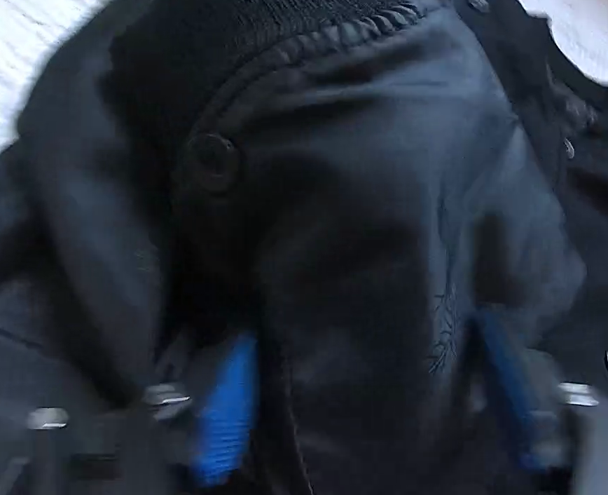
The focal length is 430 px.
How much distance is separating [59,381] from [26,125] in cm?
9.0

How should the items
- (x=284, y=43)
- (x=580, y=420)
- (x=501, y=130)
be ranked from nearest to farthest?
1. (x=580, y=420)
2. (x=284, y=43)
3. (x=501, y=130)

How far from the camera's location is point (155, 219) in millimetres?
123

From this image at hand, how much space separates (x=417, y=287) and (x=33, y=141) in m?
0.14

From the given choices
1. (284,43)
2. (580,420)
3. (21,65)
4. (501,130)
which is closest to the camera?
(580,420)

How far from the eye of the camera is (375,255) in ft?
0.30

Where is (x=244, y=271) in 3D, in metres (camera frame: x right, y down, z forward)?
(-0.015, 0.006, 0.110)

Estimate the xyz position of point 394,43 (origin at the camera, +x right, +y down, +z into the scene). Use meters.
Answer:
(0.020, -0.047, 0.090)

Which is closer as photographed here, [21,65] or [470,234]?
[470,234]

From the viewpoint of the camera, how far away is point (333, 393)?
0.10 m

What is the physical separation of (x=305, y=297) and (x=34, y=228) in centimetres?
10.1

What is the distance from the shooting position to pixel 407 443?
0.10 meters

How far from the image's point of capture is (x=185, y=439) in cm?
7.3

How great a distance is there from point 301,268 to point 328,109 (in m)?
0.04

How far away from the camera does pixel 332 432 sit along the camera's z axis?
102 millimetres

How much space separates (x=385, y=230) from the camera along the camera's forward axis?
9.0cm

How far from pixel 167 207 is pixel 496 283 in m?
0.10

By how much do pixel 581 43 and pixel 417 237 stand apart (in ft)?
1.18

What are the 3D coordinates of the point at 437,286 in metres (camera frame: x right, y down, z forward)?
(0.030, 0.009, 0.094)

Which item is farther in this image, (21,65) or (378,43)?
(21,65)

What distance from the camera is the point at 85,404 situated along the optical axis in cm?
12.2

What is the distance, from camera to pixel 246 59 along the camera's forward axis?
0.09 meters

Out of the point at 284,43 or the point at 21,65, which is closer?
the point at 284,43
